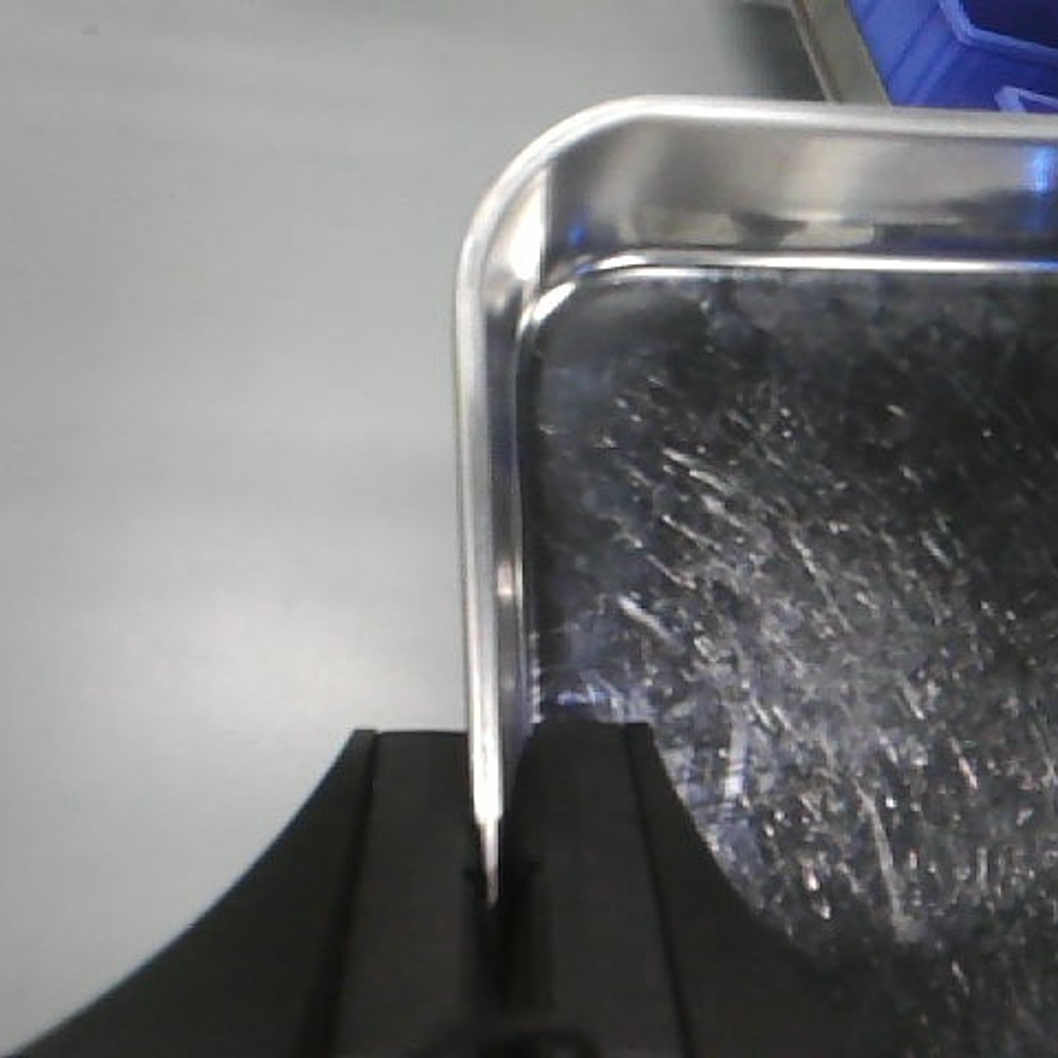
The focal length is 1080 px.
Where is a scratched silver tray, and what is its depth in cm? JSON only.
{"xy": [836, 391], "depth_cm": 21.0}
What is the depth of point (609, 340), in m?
0.207
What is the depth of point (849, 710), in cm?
18.8
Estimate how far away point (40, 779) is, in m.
1.163
